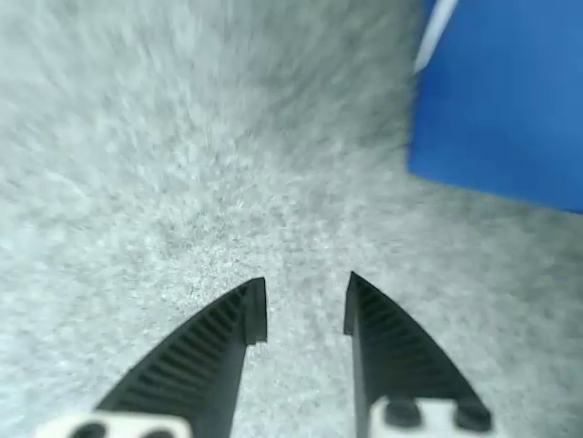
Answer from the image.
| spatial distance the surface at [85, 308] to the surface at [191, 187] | 8.8 cm |
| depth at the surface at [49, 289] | 20.7 cm |
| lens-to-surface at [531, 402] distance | 21.5 cm |
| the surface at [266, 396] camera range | 22.3 cm |
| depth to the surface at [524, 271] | 19.1 cm |
